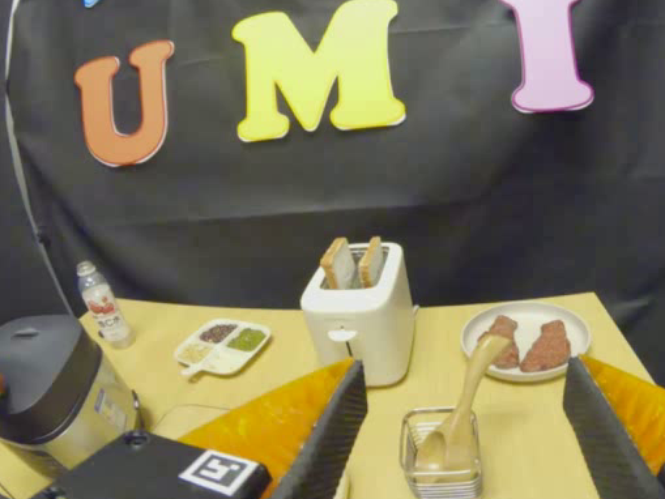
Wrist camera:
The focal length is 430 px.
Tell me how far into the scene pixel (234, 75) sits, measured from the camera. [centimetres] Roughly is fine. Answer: roughly 84 cm
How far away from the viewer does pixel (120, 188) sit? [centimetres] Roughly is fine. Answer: roughly 95 cm
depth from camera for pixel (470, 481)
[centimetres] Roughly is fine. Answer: roughly 34 cm
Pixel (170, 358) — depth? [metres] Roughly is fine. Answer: roughly 0.75 m
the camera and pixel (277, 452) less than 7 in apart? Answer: yes
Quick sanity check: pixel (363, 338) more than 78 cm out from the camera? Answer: no
